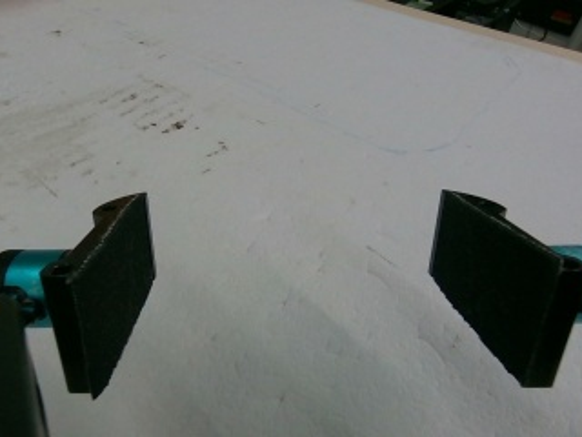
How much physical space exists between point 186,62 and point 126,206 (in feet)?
0.71

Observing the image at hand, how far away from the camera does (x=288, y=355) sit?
0.13m

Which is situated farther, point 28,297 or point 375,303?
point 375,303

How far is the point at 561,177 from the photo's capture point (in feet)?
0.68

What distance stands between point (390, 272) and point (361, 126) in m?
0.10

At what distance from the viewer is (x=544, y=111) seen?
0.829ft

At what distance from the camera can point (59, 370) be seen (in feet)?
0.37

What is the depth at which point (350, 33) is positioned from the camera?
0.33 metres

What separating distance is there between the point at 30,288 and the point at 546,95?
306 millimetres

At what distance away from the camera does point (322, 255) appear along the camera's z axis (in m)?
0.16

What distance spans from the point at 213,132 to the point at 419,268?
4.95 inches

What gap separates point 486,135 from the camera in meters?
0.23

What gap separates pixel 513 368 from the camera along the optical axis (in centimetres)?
7.9

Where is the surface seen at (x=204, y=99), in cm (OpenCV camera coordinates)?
(-5.3, -7.3, 23.7)

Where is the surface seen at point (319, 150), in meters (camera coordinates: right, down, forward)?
(0.014, -0.035, 0.207)

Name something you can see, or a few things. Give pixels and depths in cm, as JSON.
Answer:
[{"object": "mat", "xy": [279, 110], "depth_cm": 23.3}]

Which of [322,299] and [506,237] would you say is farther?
[322,299]

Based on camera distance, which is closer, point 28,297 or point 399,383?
point 28,297
